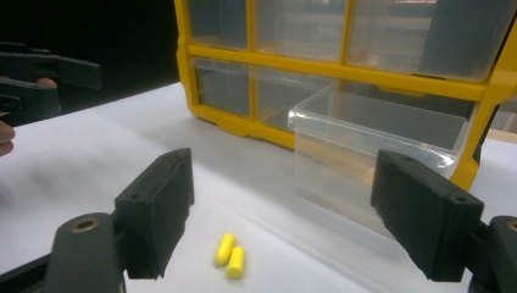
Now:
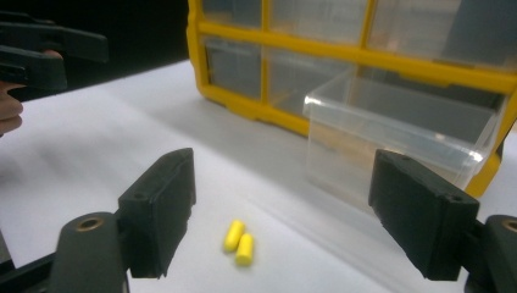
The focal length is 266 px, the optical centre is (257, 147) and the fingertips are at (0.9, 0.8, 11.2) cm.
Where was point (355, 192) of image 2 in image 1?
[344, 201]
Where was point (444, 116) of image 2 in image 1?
[422, 125]
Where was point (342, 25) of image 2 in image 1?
[322, 43]
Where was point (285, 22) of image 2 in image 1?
[271, 43]
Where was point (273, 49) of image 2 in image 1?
[260, 68]
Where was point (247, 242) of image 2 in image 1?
[238, 254]
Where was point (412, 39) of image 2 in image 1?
[389, 55]
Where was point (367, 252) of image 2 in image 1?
[357, 260]
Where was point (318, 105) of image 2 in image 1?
[303, 118]
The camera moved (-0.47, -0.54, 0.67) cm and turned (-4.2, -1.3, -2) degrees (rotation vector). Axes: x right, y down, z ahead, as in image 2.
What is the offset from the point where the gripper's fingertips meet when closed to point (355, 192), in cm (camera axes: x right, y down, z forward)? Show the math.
Match in image 1: (344, 201)
Lens distortion: small
With the camera's turn undone = (344, 201) rotated by (4.2, 1.3, 2) degrees = (348, 184)
Parallax in y = 184 - 192 = -8 px, too small to triangulate
Depth by eye: about 22.0 cm
Right of the camera = (x - centre x) * depth / focal length = (355 - 257) * 22.0 / 266 = 8.1 cm
Down from the camera = (y - centre y) * depth / focal length = (192 - 147) * 22.0 / 266 = 3.7 cm
From the fingertips = (right, down, depth) - fingertips = (8.1, 3.7, 22.0) - (0.9, 0.8, 11.2) = (7.2, 2.9, 10.8) cm
Between the fingers? no
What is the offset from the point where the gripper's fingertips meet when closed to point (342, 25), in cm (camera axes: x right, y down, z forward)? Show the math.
Match in image 1: (322, 43)
Lens distortion: small
With the camera's turn undone = (322, 43) rotated by (4.2, 1.3, 2) degrees = (335, 22)
Parallax in x = 335 - 342 = -7 px, too small to triangulate
Depth by eye: about 25.8 cm
Right of the camera: about 8.3 cm
Down from the camera: about -12.0 cm
From the fingertips = (right, down, depth) - fingertips = (8.3, -12.0, 25.8) - (0.9, 0.8, 11.2) = (7.4, -12.8, 14.6) cm
Between the fingers? no
